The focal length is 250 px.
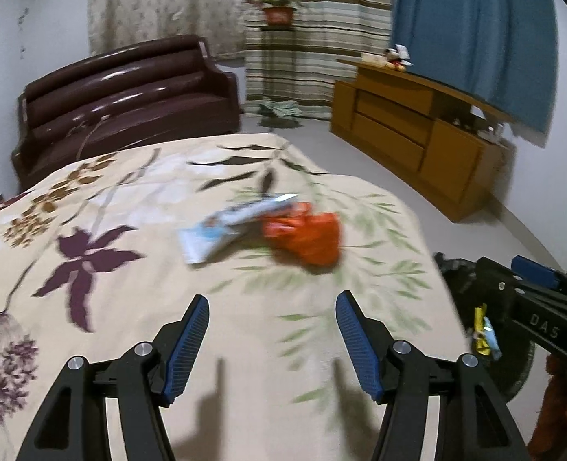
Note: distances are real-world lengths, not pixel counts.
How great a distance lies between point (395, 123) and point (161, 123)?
5.267 feet

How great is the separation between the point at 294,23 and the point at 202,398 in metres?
2.550

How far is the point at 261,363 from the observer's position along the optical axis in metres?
0.135

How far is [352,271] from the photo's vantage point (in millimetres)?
188

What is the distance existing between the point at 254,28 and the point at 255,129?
1.098 meters

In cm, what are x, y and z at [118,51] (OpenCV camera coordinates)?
(-141.6, -158.8, 139.9)

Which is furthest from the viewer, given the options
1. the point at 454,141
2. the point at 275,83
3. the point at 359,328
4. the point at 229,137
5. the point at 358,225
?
the point at 275,83

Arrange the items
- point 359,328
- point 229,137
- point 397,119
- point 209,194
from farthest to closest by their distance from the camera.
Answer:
point 397,119 > point 229,137 > point 209,194 > point 359,328

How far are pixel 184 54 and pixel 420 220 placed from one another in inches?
93.91

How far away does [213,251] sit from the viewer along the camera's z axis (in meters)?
0.189

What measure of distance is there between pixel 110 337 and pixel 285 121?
2.415 meters

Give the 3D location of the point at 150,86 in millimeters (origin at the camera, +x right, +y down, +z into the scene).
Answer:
(-1160, -1288, 1720)

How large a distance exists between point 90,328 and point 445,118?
1603 mm

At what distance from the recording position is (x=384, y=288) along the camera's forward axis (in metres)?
0.174

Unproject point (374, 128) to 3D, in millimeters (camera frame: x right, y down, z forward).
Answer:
(643, -713, 1568)

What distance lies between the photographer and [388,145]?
151.0 cm

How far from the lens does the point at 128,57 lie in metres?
1.496

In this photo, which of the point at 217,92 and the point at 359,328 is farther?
the point at 217,92

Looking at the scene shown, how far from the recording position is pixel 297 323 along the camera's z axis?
0.156 metres

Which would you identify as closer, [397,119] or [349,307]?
[349,307]

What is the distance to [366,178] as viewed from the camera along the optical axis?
1500 millimetres

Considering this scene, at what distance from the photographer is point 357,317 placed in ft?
0.307

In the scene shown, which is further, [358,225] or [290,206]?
[358,225]
